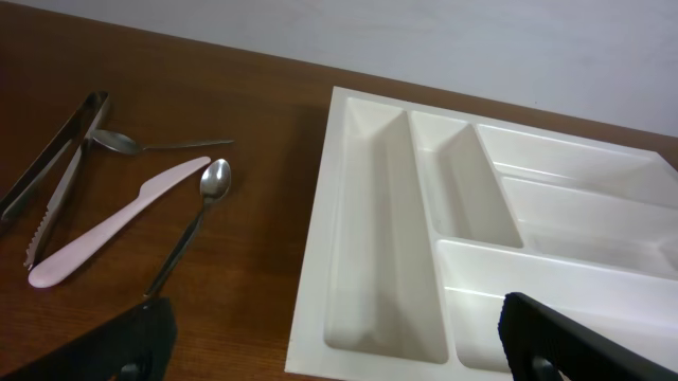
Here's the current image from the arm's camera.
[request] Suppose the image is cut down the middle and the two halves trade places. Would the thin metal handle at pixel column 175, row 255 then sit in the left-hand half?
[reply] no
[request] If you counted objects on each side of the photo's vertical midline, which side's count, right or left, would include the thin metal handle?
[reply] left
